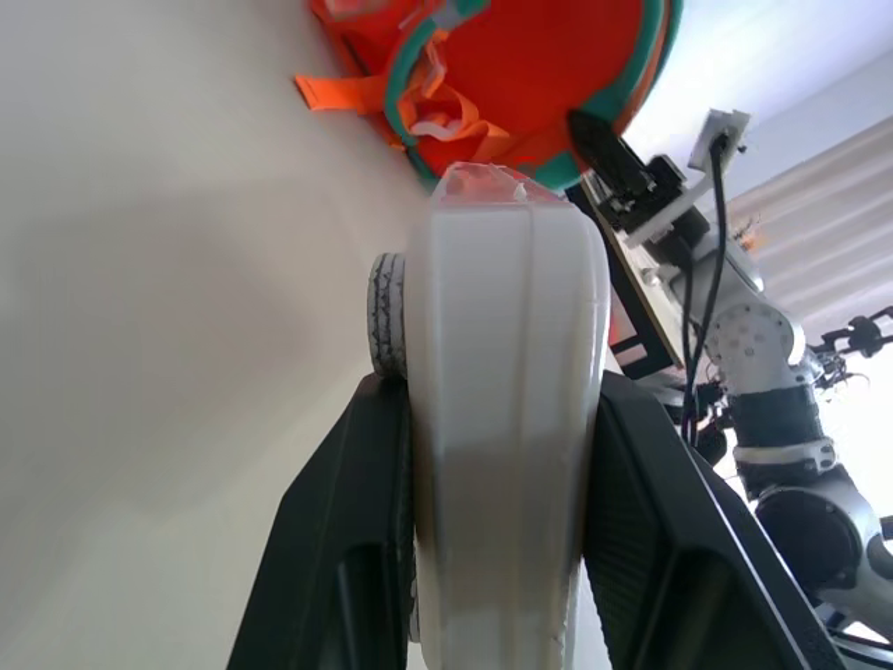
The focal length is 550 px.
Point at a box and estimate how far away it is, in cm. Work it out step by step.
Position in the image: (503, 351)
Opposite edges: (413, 416), (595, 416)
Size in the image = 595 − 413 = 182 px
True size ≈ 2.3 cm
Distance = focal length × true size ÷ size in the image = 550 × 2.3 ÷ 182 = 7.0 cm
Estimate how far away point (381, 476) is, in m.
0.061
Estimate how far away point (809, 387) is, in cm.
39.1
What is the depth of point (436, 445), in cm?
7.0
